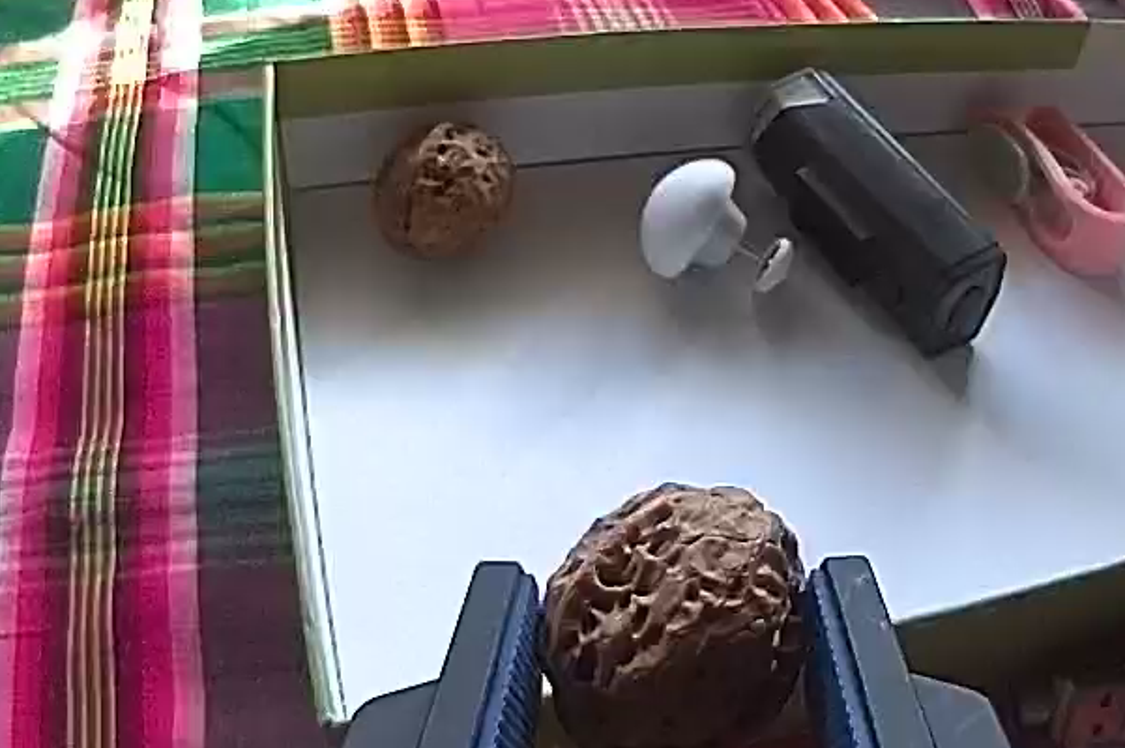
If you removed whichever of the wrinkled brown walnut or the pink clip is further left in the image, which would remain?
the pink clip

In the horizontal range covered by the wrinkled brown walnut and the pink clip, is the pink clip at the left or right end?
right

